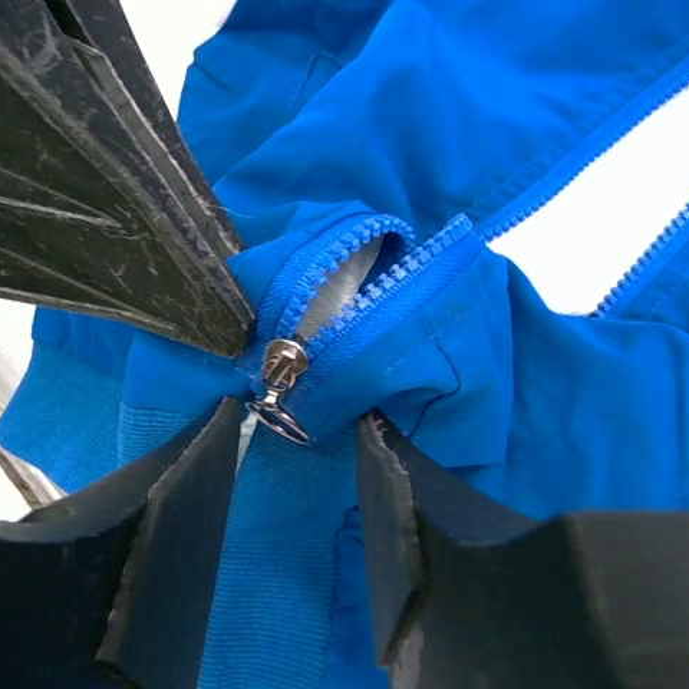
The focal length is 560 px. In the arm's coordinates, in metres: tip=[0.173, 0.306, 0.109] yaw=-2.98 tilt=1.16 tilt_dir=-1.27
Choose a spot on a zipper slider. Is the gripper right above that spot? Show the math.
Zipper slider: pixel (277, 363)
Where the gripper would land: (295, 415)
Gap right in the picture ≈ 0.004 m
Gap up in the picture ≈ 0.008 m
Picture right, in the arm's axes = (cos(yaw), sin(yaw)) = (cos(-2.98), sin(-2.98)) = (-0.987, -0.161)
Picture up, in the arm's axes = (-sin(yaw), cos(yaw)) = (0.161, -0.987)
Move = gap right × picture right + gap up × picture up = 0.004 × (-0.987, -0.161) + 0.008 × (0.161, -0.987) = (-0.003, -0.009) m
Goal = tip + move = (0.173, 0.306) + (-0.003, -0.009) = (0.170, 0.297) m
Length of the move = √((-0.003)² + (-0.009)²) = 0.009 m
Lined up (within 0.02 m)? 0.009 < 0.02, so yes
